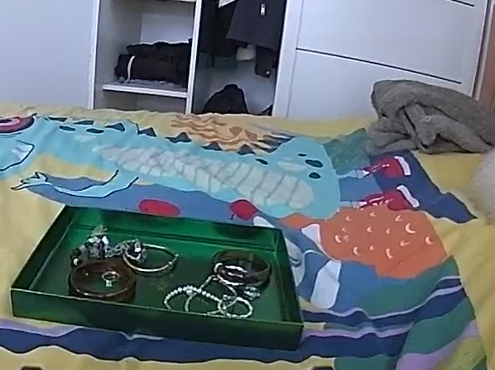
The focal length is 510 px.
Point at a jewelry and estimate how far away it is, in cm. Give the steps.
Pixel: (108, 282)
Edge pixels: (69, 280), (135, 280)
Span in the image = 135 - 69 = 66 px
True span ~ 7.6 cm
Distance from the camera = focal length * true span / span in the image = 510 * 7.6 / 66 = 58.7 cm
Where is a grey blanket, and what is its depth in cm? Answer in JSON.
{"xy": [421, 117], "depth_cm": 94.0}
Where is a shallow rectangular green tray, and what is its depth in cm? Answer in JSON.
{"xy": [200, 244], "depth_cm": 68.4}
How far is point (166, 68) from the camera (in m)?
1.961
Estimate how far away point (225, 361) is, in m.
0.477
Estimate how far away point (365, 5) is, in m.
1.560
